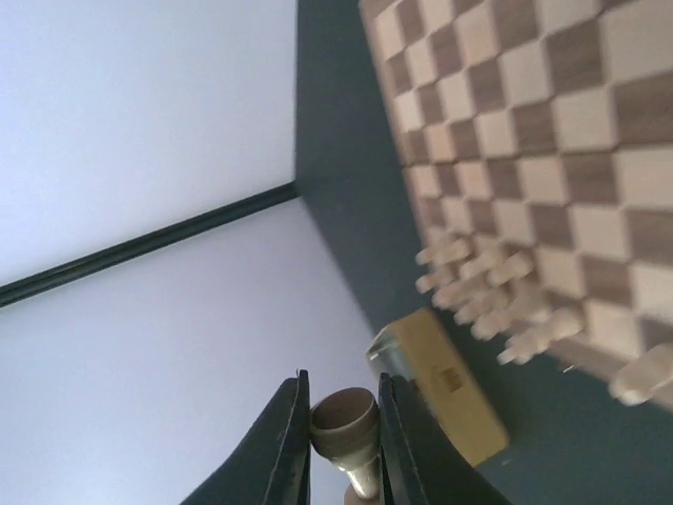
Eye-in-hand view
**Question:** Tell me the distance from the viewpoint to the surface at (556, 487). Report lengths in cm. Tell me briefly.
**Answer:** Close to 39.1 cm.

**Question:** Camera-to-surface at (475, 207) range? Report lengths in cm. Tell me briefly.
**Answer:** I'd say 29.9 cm.

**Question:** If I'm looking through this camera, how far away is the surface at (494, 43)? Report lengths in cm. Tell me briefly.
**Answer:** It's 22.7 cm away.

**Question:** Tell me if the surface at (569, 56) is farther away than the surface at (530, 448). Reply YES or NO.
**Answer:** NO

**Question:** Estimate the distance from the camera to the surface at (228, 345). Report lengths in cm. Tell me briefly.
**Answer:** Around 81.4 cm.

